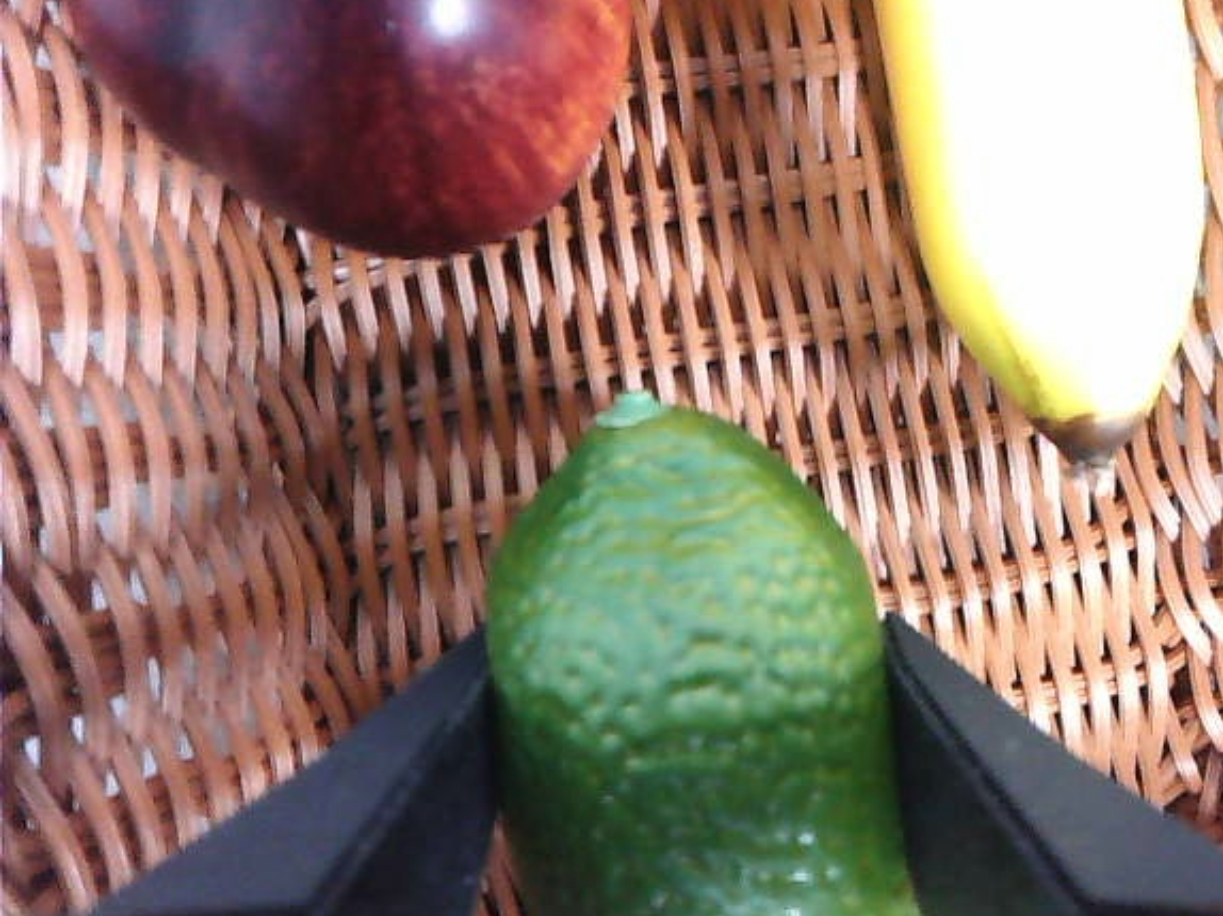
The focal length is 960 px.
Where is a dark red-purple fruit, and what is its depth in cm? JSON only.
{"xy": [344, 60], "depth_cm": 10.0}
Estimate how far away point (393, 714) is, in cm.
9.6
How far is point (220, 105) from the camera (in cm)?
10.2
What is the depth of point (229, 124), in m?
0.103
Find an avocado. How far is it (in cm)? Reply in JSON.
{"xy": [682, 691], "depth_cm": 9.1}
